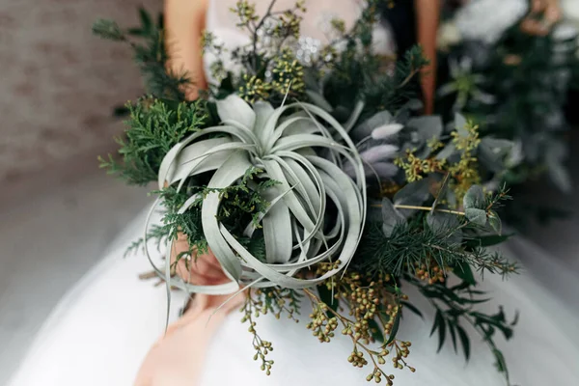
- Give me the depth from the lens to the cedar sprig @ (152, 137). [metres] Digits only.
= 0.814
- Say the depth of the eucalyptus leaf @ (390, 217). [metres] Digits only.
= 0.831
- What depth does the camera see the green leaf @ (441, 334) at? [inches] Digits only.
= 36.1
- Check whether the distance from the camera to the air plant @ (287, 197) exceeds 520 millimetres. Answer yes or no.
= yes
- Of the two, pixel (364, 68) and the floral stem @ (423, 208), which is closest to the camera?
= floral stem @ (423, 208)
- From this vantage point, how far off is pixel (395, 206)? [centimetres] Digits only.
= 85.3
